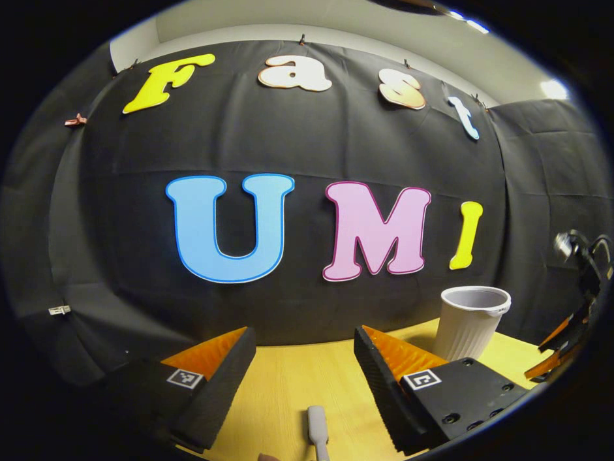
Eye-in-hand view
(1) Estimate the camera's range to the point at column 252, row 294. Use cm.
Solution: 54.8 centimeters
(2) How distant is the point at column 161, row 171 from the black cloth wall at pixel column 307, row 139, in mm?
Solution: 426 millimeters
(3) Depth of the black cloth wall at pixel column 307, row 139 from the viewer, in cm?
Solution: 53.6 centimeters
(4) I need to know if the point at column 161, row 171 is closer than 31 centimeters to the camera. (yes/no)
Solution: no
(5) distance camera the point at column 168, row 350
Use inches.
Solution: 20.0 inches
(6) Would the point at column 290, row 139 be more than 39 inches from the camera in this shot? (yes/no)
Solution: no
